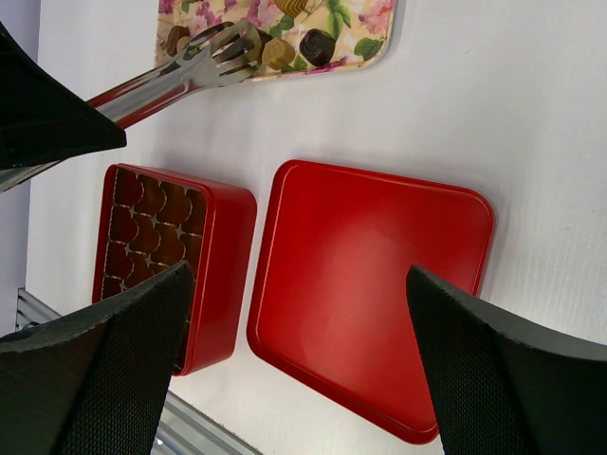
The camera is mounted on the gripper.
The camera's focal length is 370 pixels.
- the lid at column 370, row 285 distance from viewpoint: 292mm
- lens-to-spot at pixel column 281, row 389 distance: 346mm
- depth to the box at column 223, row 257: 336mm
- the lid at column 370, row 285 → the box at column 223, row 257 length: 134mm
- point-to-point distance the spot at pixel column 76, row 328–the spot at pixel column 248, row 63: 311mm
